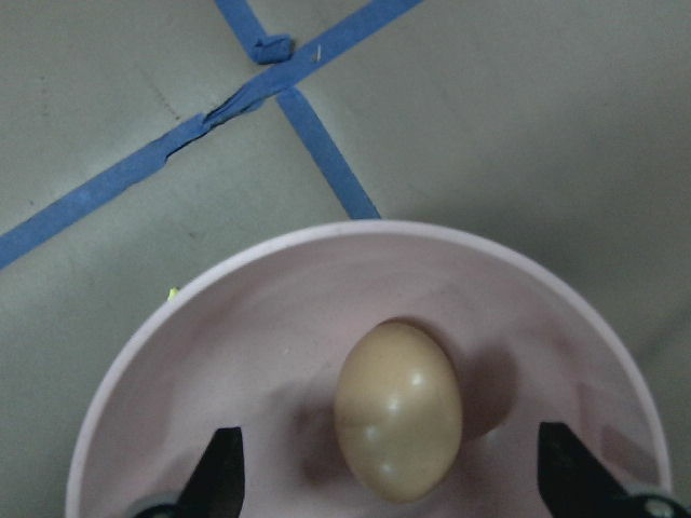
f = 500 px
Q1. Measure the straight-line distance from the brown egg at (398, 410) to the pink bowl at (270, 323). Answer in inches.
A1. 2.0 in

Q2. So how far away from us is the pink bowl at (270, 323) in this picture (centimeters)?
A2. 17.0 cm

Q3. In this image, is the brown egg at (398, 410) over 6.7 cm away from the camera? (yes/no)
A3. yes

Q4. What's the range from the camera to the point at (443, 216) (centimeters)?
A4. 18.5 cm

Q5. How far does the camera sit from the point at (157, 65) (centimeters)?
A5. 17.7 cm

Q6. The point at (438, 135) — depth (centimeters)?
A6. 18.3 cm

